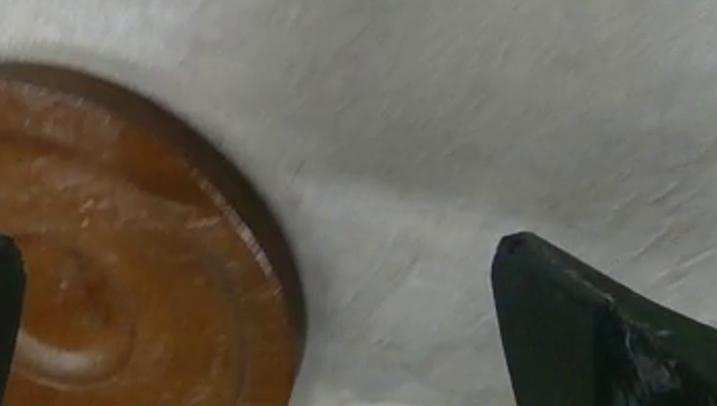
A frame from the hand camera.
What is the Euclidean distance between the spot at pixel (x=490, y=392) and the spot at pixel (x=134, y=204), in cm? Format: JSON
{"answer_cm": 8.2}
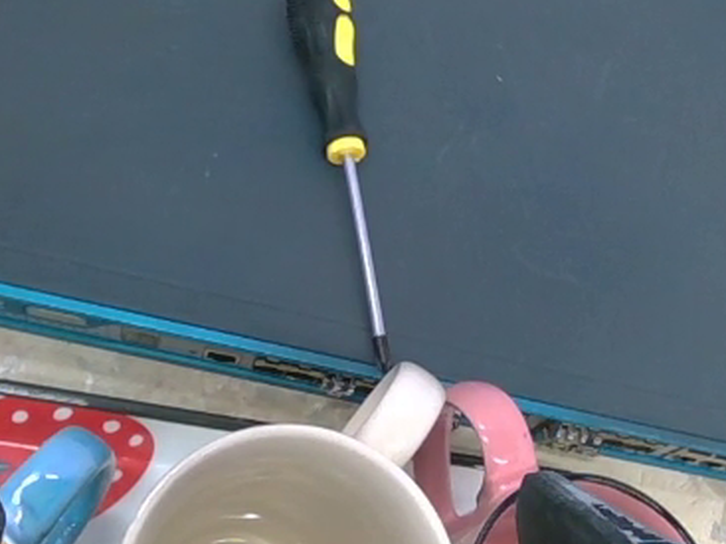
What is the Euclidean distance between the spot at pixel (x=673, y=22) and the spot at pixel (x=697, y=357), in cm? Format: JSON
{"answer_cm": 19.5}
